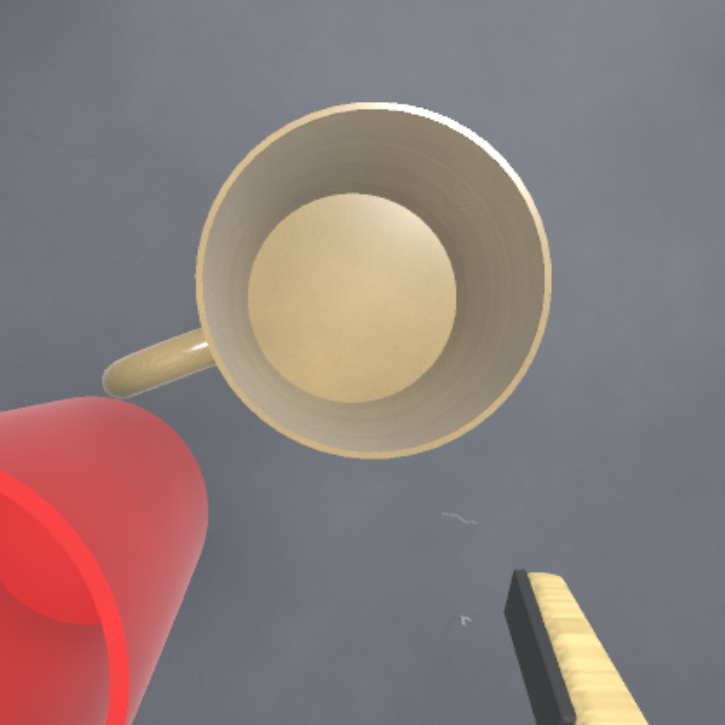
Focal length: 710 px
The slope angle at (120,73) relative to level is 0 deg.
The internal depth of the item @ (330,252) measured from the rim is 6.9 cm.
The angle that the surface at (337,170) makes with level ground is 84 deg.
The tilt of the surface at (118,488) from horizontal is 89 deg.
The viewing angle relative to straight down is 5 deg.
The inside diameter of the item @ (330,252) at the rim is 7.9 cm.
